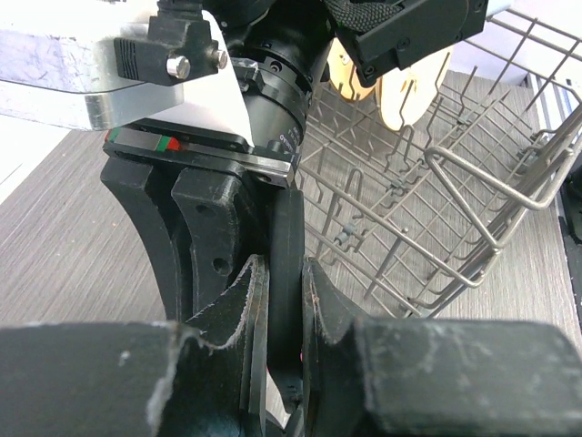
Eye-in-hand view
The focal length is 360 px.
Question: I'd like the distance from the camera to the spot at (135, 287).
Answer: Approximately 15.3 inches.

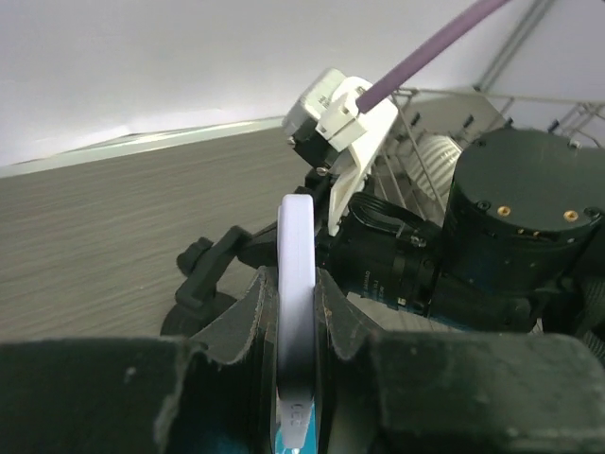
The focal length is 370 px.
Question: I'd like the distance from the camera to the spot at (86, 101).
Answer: Approximately 21.3 inches.

